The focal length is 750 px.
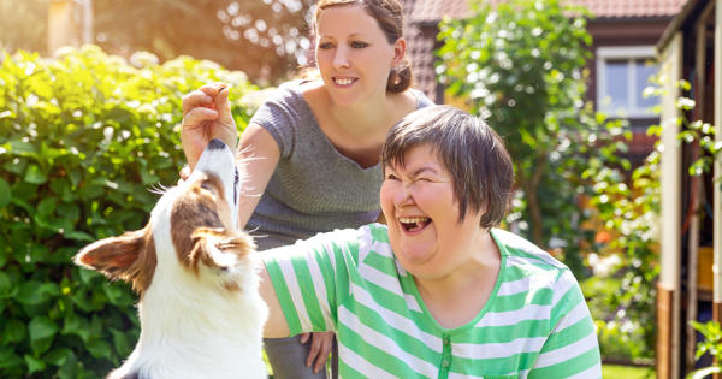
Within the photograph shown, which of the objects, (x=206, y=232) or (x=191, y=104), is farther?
(x=191, y=104)

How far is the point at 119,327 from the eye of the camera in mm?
3834

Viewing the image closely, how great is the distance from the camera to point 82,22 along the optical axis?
6.61 meters

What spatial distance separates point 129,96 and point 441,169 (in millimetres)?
2328

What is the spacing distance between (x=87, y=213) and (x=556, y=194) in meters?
5.30

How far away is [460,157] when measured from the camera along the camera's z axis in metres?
2.04

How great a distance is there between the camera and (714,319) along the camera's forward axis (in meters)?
4.41

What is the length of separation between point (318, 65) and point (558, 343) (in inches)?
56.1

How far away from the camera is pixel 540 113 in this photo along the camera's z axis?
297 inches

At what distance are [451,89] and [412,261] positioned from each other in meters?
6.01

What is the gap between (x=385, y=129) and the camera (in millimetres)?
3041

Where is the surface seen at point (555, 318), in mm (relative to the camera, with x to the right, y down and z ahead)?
(533, 353, 2057)

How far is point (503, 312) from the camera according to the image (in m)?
2.08

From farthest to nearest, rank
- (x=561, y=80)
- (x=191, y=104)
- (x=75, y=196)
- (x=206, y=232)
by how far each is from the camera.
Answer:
(x=561, y=80)
(x=75, y=196)
(x=191, y=104)
(x=206, y=232)

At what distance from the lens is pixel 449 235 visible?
206 centimetres

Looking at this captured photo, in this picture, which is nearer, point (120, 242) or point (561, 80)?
point (120, 242)

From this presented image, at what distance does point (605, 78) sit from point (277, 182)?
1495 centimetres

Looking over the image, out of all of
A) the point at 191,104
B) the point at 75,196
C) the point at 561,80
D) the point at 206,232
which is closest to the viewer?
the point at 206,232

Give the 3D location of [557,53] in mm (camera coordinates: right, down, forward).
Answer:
(2006, -1387, 7645)

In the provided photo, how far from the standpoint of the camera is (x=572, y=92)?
7965 millimetres

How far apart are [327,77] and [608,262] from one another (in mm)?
5549

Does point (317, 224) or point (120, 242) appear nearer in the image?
point (120, 242)

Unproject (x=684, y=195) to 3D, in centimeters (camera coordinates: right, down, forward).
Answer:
(238, 4, 552)
